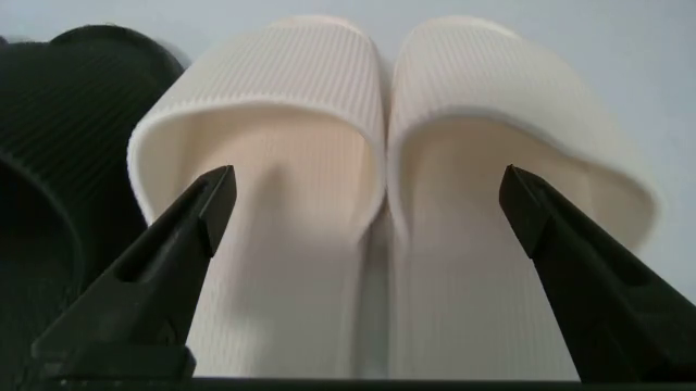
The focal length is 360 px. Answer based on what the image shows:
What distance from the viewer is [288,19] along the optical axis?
164mm

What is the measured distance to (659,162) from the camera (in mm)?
201
